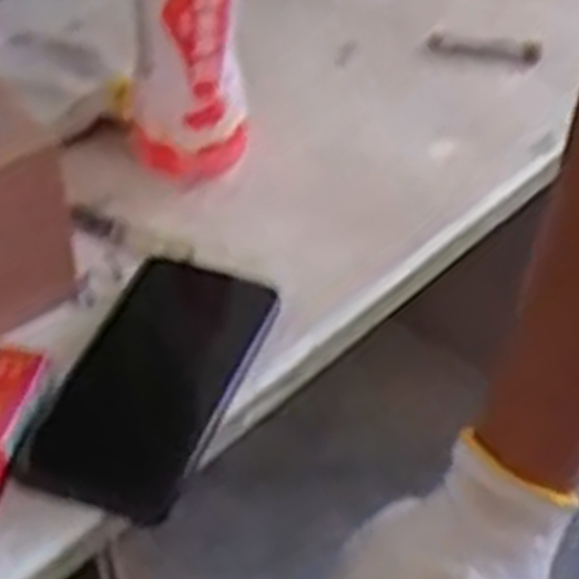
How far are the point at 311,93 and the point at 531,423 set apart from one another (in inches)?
12.97

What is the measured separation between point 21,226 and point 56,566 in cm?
16.3

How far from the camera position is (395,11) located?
0.879m

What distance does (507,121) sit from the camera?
77.9 centimetres

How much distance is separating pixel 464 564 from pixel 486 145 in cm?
30.6

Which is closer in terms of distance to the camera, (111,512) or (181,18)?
(111,512)

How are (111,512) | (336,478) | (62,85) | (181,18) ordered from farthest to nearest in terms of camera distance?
(336,478) > (62,85) > (181,18) > (111,512)

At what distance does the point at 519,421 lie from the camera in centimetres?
53.0

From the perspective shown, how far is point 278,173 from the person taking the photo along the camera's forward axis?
73.3cm

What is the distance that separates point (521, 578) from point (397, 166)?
0.283 m

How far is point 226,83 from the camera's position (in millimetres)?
709

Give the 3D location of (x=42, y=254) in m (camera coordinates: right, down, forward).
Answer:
(-0.119, -0.017, 0.621)

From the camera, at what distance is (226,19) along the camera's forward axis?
27.03 inches

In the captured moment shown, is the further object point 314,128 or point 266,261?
point 314,128

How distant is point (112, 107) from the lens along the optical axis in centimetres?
75.1

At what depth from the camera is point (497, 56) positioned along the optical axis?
835mm

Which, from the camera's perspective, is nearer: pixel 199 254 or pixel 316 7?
pixel 199 254

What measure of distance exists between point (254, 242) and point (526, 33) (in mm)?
279

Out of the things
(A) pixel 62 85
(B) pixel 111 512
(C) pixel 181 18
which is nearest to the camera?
(B) pixel 111 512

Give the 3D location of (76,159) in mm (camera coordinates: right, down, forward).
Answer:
(-121, -74, 737)

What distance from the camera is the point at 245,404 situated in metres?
0.616

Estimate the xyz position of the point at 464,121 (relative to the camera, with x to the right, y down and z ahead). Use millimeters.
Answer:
(108, -103, 783)

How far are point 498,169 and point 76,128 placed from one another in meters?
0.247
